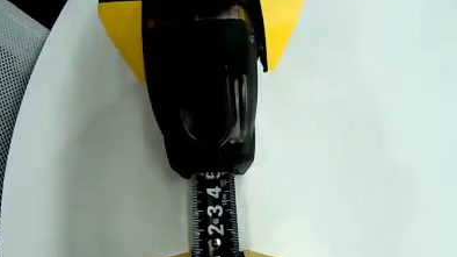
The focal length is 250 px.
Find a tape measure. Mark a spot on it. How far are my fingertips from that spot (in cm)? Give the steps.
Where the fingertips would meet: pixel (227, 251), depth ≈ 12.5 cm
Tape measure: pixel (215, 241), depth ≈ 11.5 cm
Forward = object depth - fingertip depth = 11.5 - 12.5 = -1.0 cm
Right of the fingertips ≈ -0.6 cm
Down from the fingertips ≈ -1.1 cm
Distance = √(forward² + right² + down²) = √((-1.0)² + (-0.6)² + (-1.1)²) = 1.6 cm
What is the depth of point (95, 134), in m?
0.16
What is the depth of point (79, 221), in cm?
13.3
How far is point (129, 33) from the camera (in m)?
0.10
